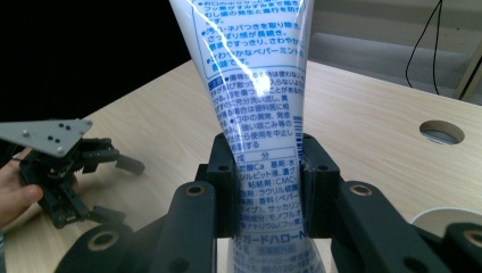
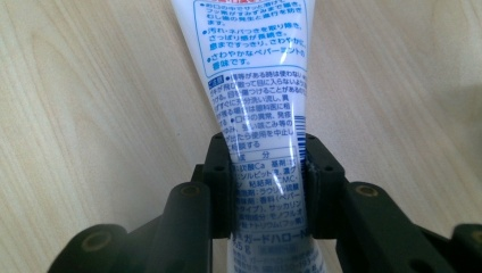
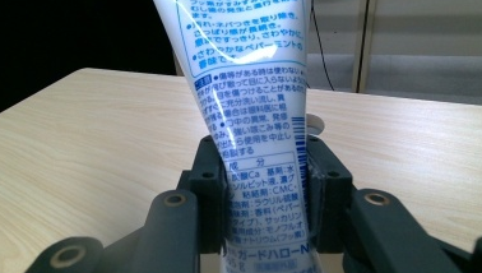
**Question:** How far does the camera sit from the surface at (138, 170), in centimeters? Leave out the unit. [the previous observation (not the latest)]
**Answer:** 11.9

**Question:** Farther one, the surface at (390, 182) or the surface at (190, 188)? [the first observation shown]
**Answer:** surface at (390, 182)

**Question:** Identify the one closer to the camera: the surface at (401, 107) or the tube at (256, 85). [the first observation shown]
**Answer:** tube at (256, 85)

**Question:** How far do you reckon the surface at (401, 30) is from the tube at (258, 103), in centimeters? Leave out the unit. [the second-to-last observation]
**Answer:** 9.1

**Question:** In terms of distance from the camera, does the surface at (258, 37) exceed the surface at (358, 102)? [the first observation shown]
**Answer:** nope

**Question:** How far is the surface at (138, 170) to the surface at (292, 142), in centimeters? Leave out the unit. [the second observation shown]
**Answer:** 7.8

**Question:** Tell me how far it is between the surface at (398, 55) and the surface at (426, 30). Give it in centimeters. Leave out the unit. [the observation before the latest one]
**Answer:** 1.8

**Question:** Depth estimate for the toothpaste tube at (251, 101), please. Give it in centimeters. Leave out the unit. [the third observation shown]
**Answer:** 8.2

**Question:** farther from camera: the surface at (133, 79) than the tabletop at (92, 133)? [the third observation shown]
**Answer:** yep

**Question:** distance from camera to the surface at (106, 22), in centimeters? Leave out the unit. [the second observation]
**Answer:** 11.9

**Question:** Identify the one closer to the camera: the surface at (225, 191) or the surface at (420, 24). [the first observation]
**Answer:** surface at (225, 191)

